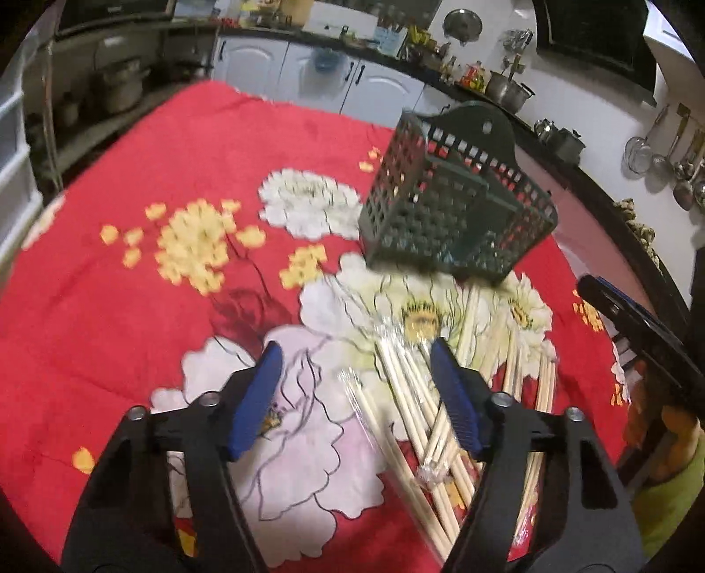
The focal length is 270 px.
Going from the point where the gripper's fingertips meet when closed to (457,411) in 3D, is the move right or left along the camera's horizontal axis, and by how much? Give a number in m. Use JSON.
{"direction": "right", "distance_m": 0.035}

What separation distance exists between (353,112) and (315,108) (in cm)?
22.8

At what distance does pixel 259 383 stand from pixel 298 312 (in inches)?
3.48

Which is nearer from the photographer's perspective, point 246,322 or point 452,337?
point 246,322

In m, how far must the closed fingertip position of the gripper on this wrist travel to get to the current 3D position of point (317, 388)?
0.040

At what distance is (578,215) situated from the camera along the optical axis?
1.452 feet

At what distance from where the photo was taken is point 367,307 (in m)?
0.200

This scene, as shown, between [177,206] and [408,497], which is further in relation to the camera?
[177,206]

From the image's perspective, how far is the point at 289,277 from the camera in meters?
0.196

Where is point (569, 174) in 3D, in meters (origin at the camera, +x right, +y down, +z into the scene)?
(0.506, -0.246, 0.443)

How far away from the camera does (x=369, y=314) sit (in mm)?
198

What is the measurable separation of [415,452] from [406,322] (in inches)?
3.85

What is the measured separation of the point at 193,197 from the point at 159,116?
0.250m

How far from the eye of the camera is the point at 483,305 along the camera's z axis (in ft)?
0.825

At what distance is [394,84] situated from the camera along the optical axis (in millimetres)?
1262

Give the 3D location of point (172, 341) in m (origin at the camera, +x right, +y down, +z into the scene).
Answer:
(-0.108, 0.036, 0.134)

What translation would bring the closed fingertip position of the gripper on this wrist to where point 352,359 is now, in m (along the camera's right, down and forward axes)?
(0.000, 0.016, 0.040)

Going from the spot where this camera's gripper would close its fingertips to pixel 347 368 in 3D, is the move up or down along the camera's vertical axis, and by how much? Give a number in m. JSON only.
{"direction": "down", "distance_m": 0.021}

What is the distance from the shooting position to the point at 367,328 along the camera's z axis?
0.621 feet

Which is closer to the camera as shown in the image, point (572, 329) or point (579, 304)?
point (572, 329)

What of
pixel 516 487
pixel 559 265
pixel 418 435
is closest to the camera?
pixel 516 487

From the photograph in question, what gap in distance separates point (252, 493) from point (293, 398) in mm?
61

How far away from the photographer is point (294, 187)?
0.859 ft

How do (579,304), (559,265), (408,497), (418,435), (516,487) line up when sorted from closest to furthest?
1. (516,487)
2. (408,497)
3. (418,435)
4. (579,304)
5. (559,265)

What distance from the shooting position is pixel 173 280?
16.0 centimetres

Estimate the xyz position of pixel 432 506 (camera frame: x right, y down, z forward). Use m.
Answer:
(0.050, 0.141, 0.120)

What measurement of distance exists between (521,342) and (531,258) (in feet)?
0.622
